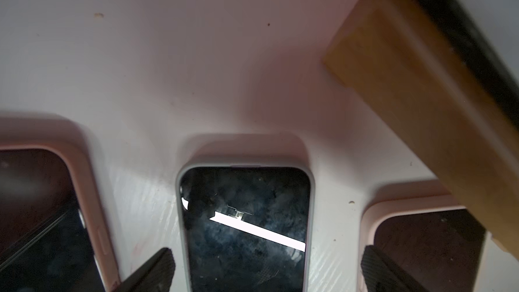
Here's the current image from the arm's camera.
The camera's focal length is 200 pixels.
The move that takes the tool tip to the phone @ column 245, row 205, in its own frame, is 0.013 metres to the left, 0.005 metres up and 0.026 metres forward.
